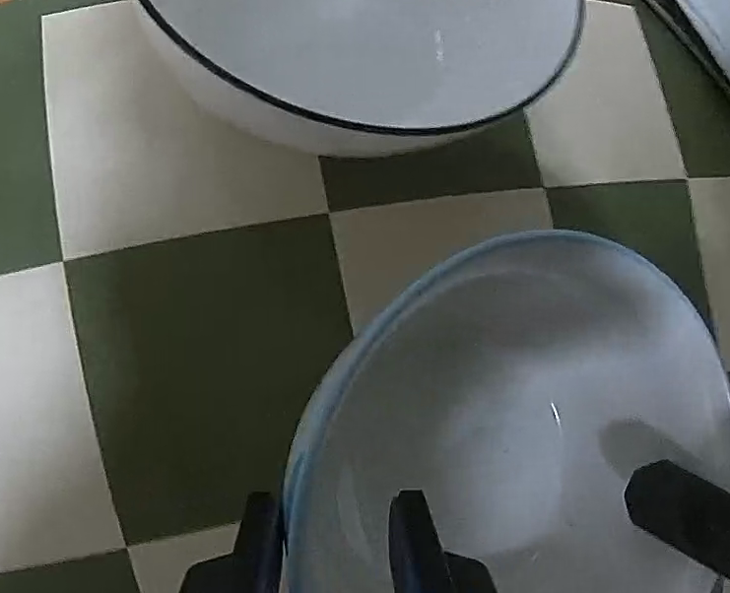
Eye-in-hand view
The photo places the spot at pixel x=275, y=369 at a depth of 170mm.
The spot at pixel x=541, y=495 is at a depth of 159mm.
The range from the camera to the spot at pixel x=196, y=298 is 165mm.
Relative to the camera, the spot at pixel x=21, y=288 sits at a depth of 150mm.
From the viewpoint of this photo, the spot at pixel x=124, y=305 is 159mm away.
The spot at pixel x=89, y=139 sits 159mm from the camera.
The spot at pixel x=179, y=269 and the spot at pixel x=196, y=298 are 10mm apart.
